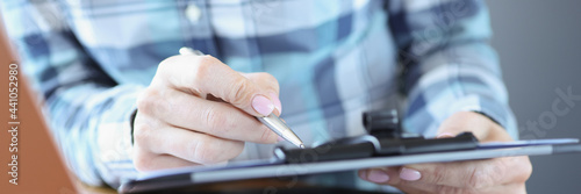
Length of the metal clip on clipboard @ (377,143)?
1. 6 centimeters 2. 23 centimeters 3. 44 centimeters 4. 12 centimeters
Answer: 4
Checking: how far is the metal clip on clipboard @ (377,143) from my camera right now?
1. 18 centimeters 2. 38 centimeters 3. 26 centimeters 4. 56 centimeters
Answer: 2
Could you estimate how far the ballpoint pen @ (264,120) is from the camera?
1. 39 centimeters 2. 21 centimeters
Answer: 1
